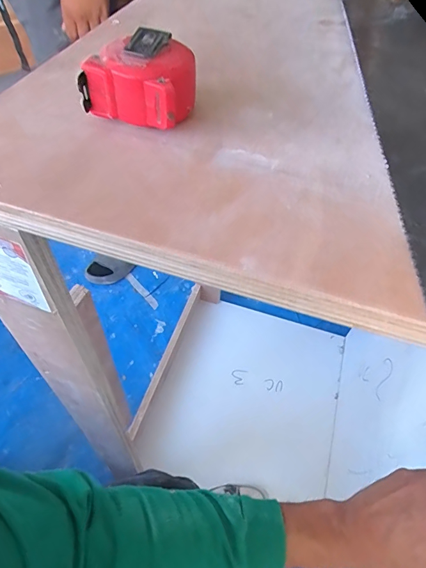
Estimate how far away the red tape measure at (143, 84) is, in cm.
24.2
